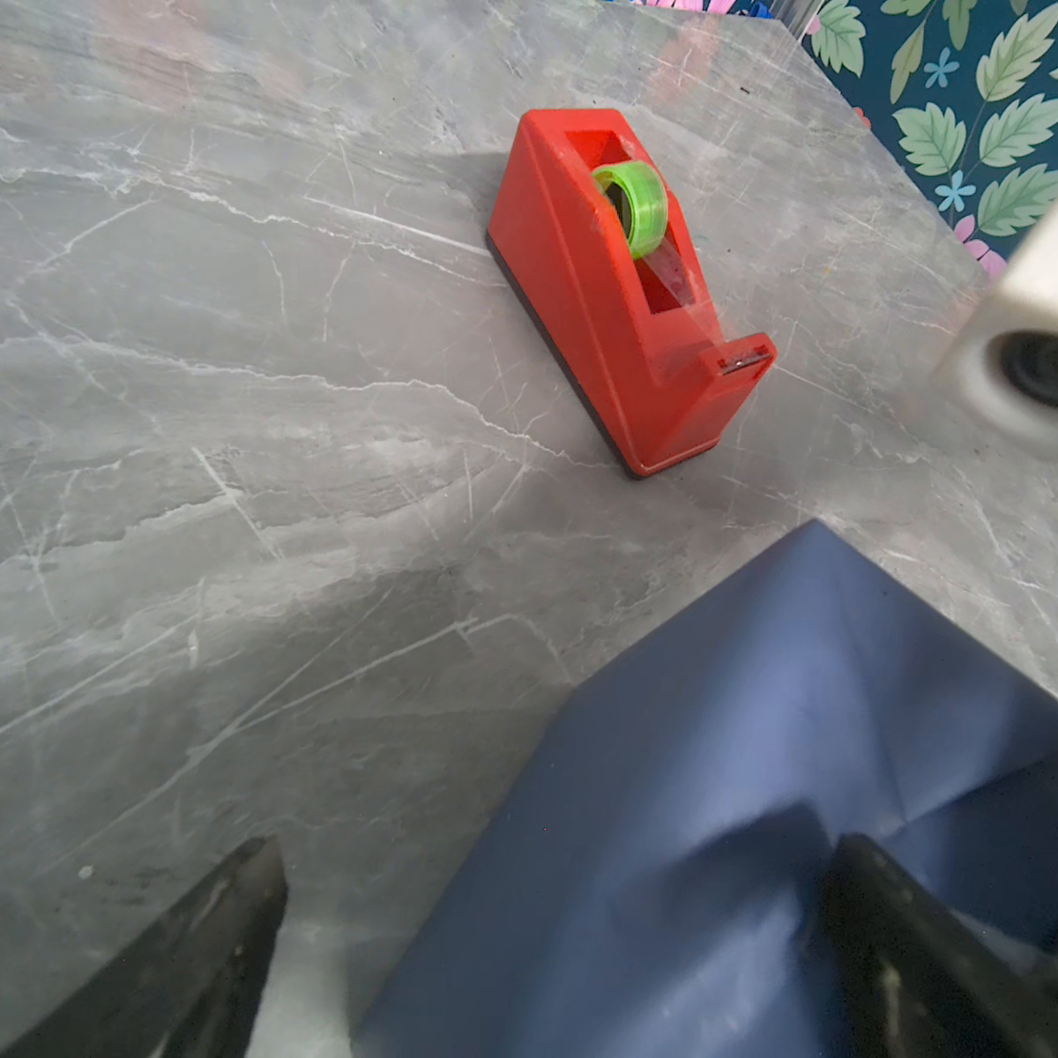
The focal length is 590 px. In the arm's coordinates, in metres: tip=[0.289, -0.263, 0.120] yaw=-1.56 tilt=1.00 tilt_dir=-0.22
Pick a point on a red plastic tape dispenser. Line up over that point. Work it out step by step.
Red plastic tape dispenser: pixel (597, 302)
Going straight down, the gripper lands at: (552, 876)
Offset right in the picture: about 0.046 m
Offset up in the picture: about 0.214 m
Picture right, in the arm's axes = (cos(yaw), sin(yaw)) = (cos(-1.56), sin(-1.56)) = (0.011, -1.000)
Picture up, in the arm's axes = (-sin(yaw), cos(yaw)) = (1.000, 0.011)
Move = offset right * picture right + offset up * picture up = 0.046 * (0.011, -1.000) + 0.214 * (1.000, 0.011) = (0.215, -0.044) m
Target = tip + move = (0.289, -0.263) + (0.215, -0.044) = (0.504, -0.307) m
Length of the move = sqrt(0.215^2 + (-0.044)^2) = 0.219 m
Lined up to begin with (within 0.02 m)? 0.219 >= 0.02, so no
